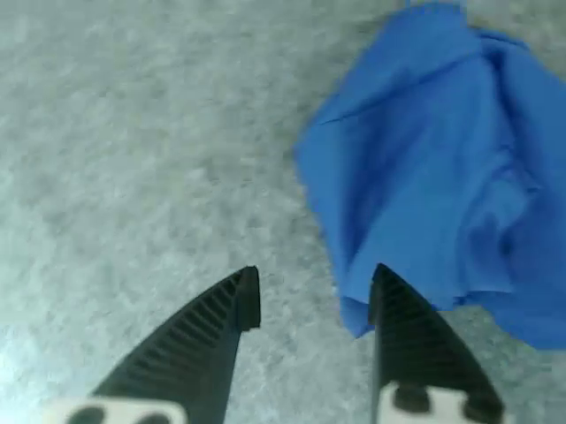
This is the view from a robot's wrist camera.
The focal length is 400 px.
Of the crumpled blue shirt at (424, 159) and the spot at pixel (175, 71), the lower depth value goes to the crumpled blue shirt at (424, 159).
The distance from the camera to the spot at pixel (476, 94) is 181 millimeters.
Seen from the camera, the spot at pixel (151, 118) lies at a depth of 264 millimeters.
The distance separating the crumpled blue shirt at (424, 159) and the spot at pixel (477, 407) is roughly 137 millimeters.
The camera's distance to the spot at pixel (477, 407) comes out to 74 millimeters.
